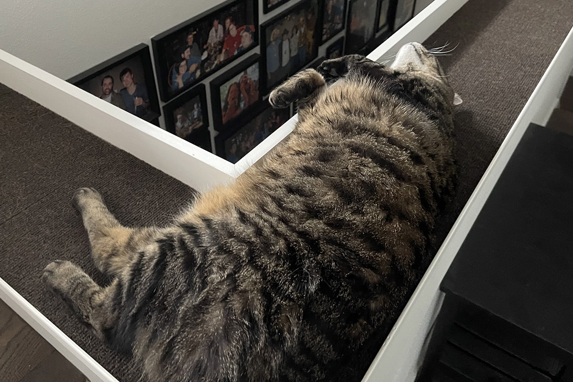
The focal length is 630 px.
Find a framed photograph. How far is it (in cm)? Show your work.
Location: (125, 82)
Edges: (74, 75), (158, 100)
Apparent size = √((158 - 74)² + (100 - 75)²) = 88 px
Real size ≈ 24.0 cm
Depth = focal length · real size / apparent size = 630 · 24.0 / 88 = 171.8 cm
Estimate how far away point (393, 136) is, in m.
1.077
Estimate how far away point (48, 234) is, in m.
1.128
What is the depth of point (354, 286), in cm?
90.8
